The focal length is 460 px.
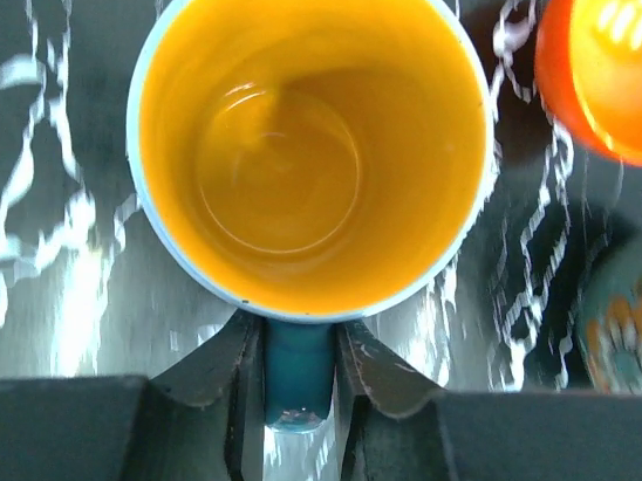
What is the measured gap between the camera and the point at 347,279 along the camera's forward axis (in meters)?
0.126

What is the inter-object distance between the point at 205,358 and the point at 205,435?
4.5 cm

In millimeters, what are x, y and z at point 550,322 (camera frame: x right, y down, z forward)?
(142, 51, 285)

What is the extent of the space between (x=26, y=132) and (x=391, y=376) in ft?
0.609

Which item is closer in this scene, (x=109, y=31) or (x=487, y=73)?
(x=109, y=31)

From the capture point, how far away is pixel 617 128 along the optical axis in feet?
0.756

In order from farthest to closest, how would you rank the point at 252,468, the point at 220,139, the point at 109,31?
the point at 109,31 > the point at 220,139 > the point at 252,468

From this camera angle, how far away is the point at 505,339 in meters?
0.276

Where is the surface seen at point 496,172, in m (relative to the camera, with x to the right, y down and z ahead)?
(0.099, -0.038, 0.260)

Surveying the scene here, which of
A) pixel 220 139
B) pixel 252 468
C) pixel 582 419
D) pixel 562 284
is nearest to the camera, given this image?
pixel 582 419

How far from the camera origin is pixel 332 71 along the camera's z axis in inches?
5.40

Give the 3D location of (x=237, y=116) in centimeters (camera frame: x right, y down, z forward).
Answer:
(-2.8, -4.1, 15.2)

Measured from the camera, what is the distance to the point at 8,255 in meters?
0.190

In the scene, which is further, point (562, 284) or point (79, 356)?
point (562, 284)

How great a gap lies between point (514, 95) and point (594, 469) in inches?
10.34

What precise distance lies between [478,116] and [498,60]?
17.5 centimetres

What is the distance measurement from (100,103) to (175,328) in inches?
4.19

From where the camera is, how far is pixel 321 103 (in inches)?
6.09

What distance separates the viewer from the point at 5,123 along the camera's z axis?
185 mm

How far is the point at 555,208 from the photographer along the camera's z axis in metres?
0.276

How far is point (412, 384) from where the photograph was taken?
0.078 meters

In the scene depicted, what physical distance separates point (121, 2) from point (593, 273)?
0.301 m

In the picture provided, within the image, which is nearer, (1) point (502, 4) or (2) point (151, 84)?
(2) point (151, 84)
